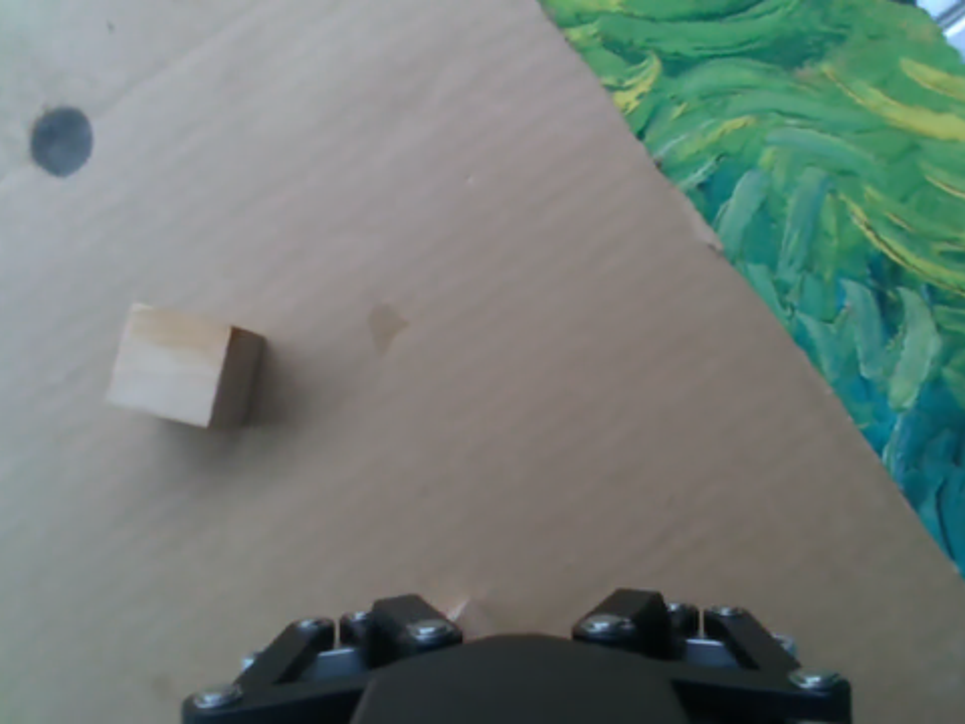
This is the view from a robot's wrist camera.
Q1. If the goal is to get the wooden block at (185, 358) nearer the photo's vertical midline, should I tap its right or left side? Format: JSON
A1. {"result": "left"}

Q2. Would the NumPy slice img[:, img.shape[1] // 2:] include the wooden block at (185, 358)? Format: JSON
A2. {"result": "no"}

